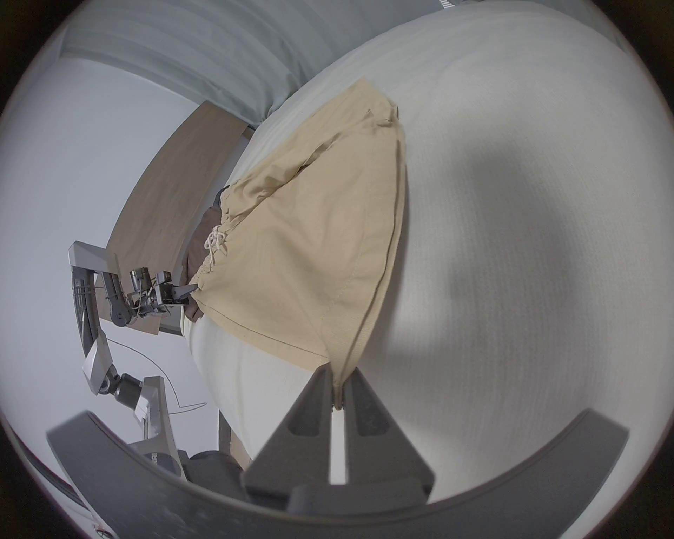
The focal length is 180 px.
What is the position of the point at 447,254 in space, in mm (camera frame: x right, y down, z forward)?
(65, -9, 95)

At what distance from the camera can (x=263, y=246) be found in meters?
0.21

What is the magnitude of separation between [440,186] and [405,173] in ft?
0.09

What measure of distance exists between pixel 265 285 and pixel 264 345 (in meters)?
0.06

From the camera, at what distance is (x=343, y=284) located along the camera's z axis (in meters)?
0.12

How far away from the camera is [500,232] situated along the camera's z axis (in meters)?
0.08

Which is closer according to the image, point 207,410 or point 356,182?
point 356,182

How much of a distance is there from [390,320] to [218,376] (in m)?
0.32

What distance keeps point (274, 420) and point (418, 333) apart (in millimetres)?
163

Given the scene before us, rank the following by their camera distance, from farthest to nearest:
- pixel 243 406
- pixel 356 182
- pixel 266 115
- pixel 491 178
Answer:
pixel 266 115 → pixel 243 406 → pixel 356 182 → pixel 491 178

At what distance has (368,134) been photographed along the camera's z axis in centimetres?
14.2

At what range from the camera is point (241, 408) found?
0.18 m

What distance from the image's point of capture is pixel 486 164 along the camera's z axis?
0.09m

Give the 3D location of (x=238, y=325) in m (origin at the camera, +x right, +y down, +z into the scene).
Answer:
(-0.109, 0.062, 0.183)

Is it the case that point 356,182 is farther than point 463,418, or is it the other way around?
point 356,182

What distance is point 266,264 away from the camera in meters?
0.20

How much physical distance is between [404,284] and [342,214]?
7.0 cm

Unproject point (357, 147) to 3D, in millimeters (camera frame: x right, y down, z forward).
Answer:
(20, -110, 143)

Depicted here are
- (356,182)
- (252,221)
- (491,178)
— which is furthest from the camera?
(252,221)

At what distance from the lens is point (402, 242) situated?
116 mm

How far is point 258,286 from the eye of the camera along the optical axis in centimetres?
19.4

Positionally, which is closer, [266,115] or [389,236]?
[389,236]

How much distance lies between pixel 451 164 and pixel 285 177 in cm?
20.7
